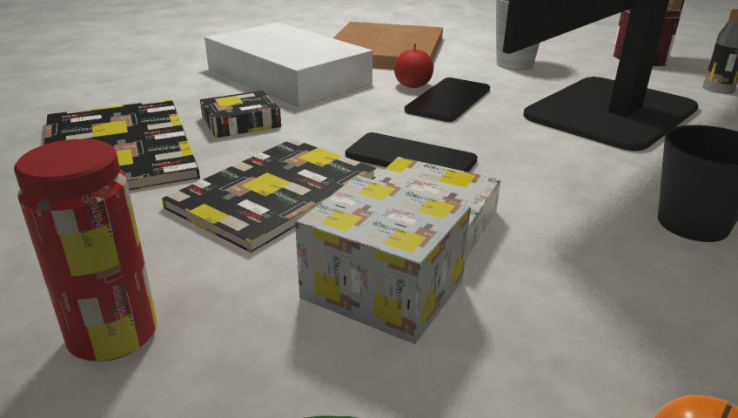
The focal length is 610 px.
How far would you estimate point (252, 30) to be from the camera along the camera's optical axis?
3.267ft

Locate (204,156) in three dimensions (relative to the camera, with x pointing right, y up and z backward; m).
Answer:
(-0.193, 0.061, -0.707)

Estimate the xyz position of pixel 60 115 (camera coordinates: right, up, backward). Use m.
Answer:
(-0.397, 0.120, -0.780)

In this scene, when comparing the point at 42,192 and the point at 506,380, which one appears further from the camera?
the point at 506,380

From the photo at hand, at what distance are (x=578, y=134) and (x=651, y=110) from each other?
13.7 cm

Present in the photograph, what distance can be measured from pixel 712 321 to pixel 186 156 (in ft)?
1.755

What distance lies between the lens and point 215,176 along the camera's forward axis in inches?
25.13

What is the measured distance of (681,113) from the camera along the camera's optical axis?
814 millimetres

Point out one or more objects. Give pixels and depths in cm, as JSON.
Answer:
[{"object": "box", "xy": [240, 113], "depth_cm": 75.4}, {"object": "phone", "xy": [447, 99], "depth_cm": 85.5}, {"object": "monitor", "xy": [593, 94], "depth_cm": 87.5}]

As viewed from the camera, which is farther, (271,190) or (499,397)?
(271,190)

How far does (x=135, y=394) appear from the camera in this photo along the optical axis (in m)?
0.398

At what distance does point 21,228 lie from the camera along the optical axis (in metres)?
0.569

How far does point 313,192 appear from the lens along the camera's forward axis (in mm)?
610

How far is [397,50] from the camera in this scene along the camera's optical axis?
101.7 centimetres

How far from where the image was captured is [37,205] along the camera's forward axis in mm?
356

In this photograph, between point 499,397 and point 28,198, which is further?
point 499,397

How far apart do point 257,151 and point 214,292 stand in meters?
0.266

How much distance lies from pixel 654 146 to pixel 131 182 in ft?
2.003
